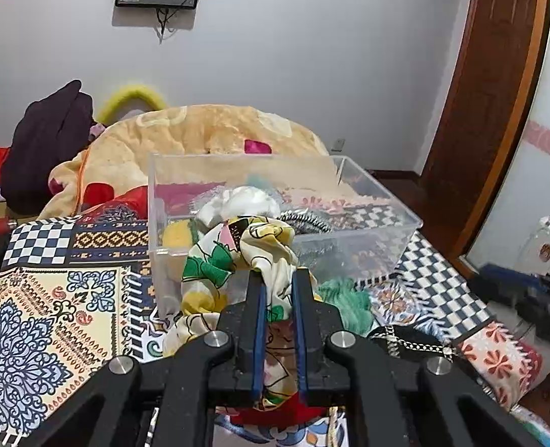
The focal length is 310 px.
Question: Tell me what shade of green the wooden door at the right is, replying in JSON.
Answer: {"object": "wooden door", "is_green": false, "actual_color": "brown"}

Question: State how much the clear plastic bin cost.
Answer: The photo doesn't show what the clear plastic bin cost, so I can't tell.

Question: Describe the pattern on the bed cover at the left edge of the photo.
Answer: It is a patchwork with black-and-white checks and dark blue floral motifs on a pale background.

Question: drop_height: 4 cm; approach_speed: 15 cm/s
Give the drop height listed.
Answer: The drop height listed is 4 cm.

Question: Could you estimate how far the white cloth at 243,201 is from the camera?
Answer: Estimated at 291 millimetres.

Question: Is it the spot at 19,231 or the spot at 499,186 that's closer to the camera?
Answer: The nearer one is the spot at 19,231.

Question: Would you say the bedspread at 49,314 or the floral cloth at 236,259 is farther from the camera?
Answer: My answer is the bedspread.

